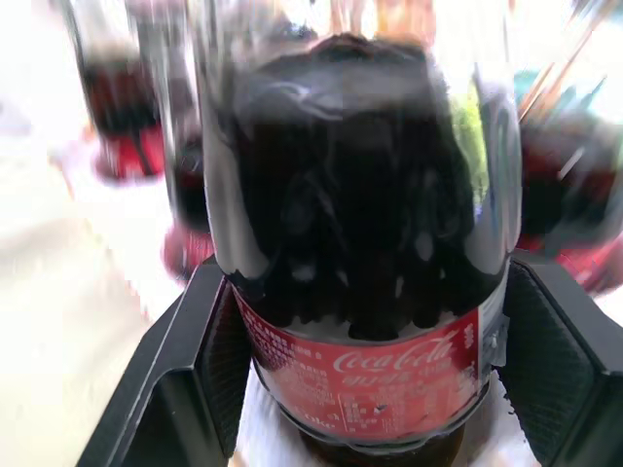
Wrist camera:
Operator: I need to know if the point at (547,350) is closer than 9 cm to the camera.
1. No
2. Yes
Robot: 2
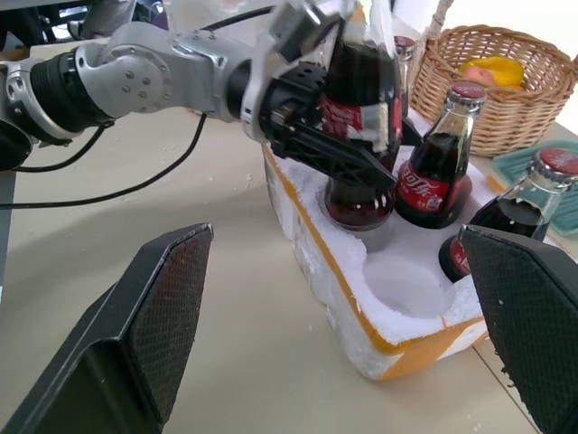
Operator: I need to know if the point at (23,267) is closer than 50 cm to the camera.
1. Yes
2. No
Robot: 1
